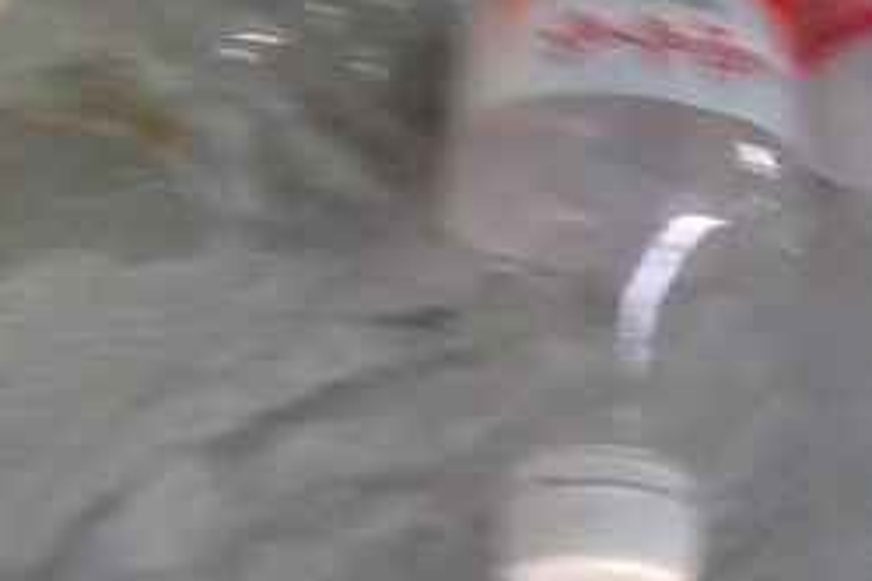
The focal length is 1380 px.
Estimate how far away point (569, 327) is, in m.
0.27
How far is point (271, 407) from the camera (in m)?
0.26
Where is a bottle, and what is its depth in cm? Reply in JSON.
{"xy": [625, 92], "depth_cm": 21.9}
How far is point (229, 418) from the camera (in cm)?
25.8
